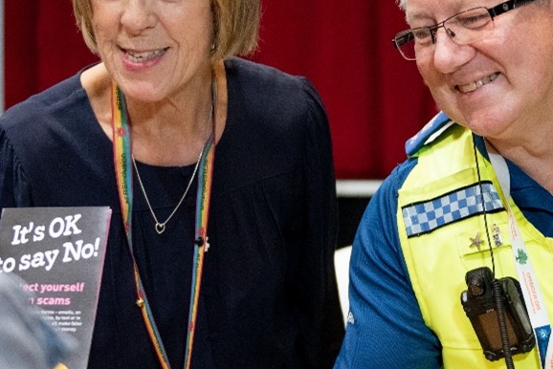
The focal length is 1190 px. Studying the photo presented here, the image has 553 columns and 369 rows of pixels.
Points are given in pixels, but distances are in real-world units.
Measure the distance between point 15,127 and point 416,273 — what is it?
2.70 feet

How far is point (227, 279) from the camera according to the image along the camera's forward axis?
7.37 ft

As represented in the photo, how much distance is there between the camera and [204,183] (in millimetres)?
2277

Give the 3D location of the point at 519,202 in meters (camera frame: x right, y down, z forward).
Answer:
(0.40, 0.03, 1.95)

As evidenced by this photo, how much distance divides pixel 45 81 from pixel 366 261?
13.7 feet

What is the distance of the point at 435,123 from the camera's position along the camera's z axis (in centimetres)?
210

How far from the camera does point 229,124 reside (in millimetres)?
2356

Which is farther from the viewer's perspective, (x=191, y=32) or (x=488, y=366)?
(x=191, y=32)

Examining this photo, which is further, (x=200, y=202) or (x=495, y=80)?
(x=200, y=202)

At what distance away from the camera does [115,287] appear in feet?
7.25

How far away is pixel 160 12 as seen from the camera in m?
2.25

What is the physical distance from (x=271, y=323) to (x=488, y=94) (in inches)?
25.5

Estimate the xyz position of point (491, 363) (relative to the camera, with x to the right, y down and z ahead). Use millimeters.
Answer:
(341, 285, 1875)

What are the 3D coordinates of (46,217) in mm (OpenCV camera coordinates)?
(-400, 58, 2070)

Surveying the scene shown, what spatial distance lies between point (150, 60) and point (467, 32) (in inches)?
25.5

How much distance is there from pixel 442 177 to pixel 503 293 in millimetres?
250

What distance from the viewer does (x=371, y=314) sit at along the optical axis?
78.8 inches

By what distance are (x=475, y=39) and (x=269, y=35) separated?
3796 mm

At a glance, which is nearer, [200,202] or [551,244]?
[551,244]

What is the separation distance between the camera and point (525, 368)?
1.85m

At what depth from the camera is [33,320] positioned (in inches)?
37.2
